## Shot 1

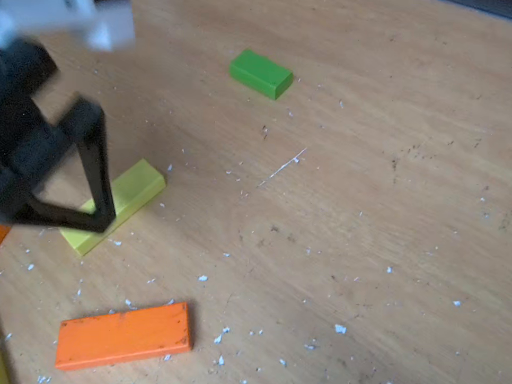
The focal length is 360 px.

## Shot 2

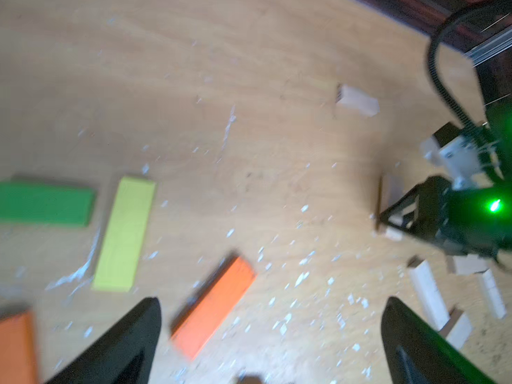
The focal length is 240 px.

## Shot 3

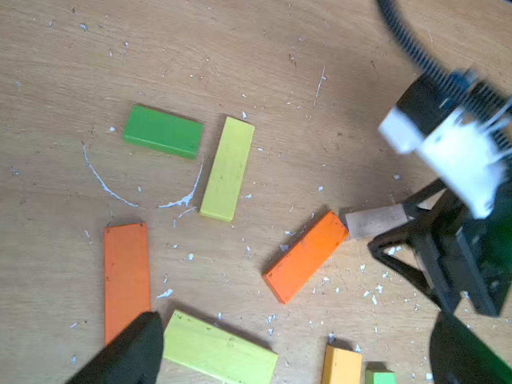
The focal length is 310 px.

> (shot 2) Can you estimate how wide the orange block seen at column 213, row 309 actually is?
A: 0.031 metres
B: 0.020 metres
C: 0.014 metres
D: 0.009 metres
A
